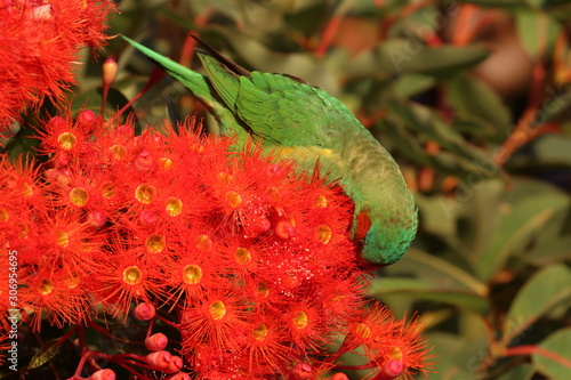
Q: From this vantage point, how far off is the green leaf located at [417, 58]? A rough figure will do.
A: 65 cm
